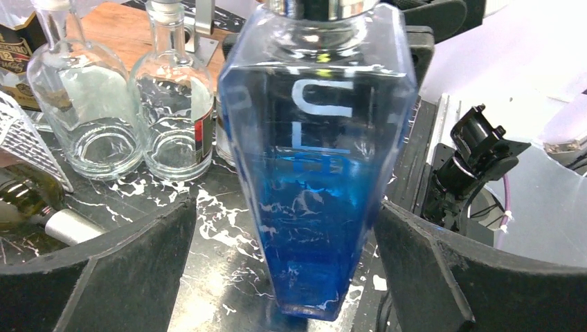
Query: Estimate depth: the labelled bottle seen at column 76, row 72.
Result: 29.4 cm
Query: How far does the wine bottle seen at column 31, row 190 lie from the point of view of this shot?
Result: 29.9 cm
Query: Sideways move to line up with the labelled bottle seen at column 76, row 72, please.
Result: left 20.8 cm
